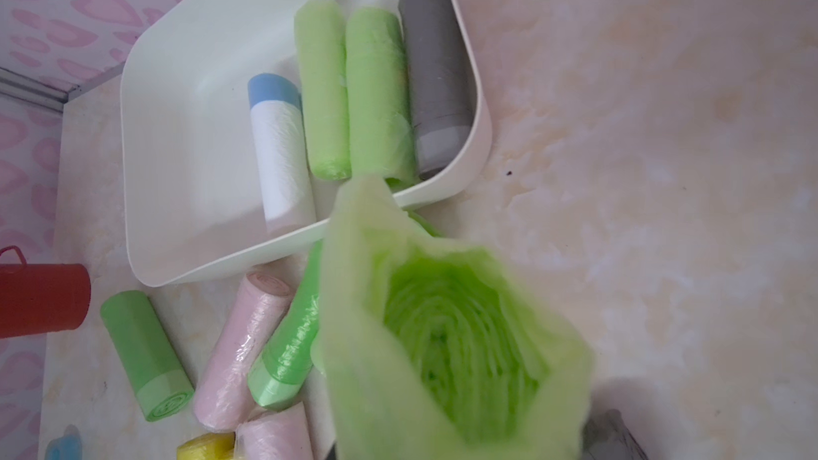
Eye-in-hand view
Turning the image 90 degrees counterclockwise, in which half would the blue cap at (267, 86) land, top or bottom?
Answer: bottom
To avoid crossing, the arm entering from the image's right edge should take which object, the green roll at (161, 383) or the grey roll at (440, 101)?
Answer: the grey roll
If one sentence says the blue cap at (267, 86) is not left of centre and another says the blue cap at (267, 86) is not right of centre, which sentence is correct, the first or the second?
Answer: the second
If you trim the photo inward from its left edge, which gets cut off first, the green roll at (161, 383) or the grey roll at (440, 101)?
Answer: the green roll
